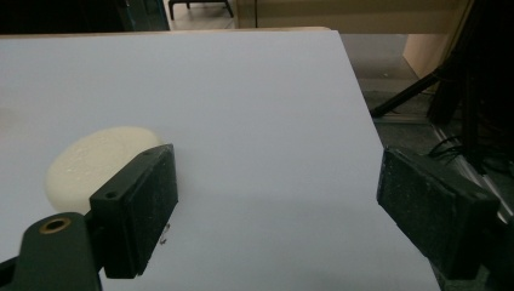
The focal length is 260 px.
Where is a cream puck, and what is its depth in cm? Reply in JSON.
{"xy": [91, 160], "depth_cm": 14.5}
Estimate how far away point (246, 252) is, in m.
0.130
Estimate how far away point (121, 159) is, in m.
0.145
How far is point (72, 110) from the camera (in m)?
0.264
